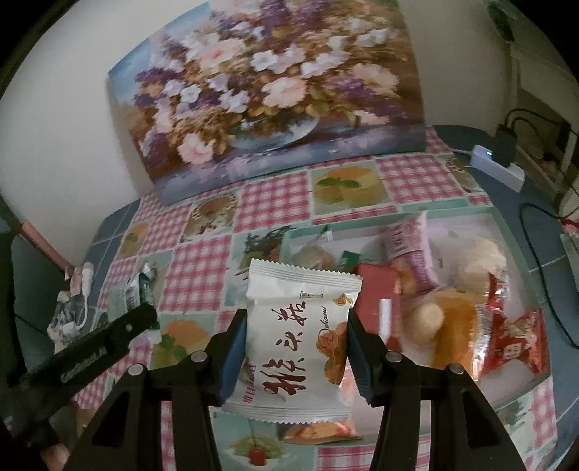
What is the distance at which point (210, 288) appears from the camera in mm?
291

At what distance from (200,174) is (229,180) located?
6.7 cm

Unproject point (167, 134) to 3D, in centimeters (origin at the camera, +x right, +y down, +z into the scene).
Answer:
(-25.6, -24.5, 35.3)

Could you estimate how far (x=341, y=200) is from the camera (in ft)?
1.034

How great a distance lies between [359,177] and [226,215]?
23.4 cm

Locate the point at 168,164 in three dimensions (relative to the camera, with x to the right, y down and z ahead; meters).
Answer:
(-0.270, -0.196, 0.397)

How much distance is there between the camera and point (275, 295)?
0.117m

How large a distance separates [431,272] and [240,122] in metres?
0.374

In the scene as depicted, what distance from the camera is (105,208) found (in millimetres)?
596

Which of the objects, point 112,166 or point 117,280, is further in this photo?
point 112,166

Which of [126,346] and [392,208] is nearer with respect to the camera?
[126,346]

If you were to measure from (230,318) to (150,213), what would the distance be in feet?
1.364

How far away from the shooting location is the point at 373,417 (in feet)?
0.504

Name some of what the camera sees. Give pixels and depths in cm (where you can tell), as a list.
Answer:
- green packet (139, 290): 15.4 cm
- white power strip (499, 167)
- clear tray (514, 391)
- white snack packet (297, 337): 10.1 cm

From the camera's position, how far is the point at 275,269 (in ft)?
0.409

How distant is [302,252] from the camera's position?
246mm

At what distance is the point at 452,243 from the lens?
0.221 m

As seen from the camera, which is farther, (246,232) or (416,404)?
(246,232)
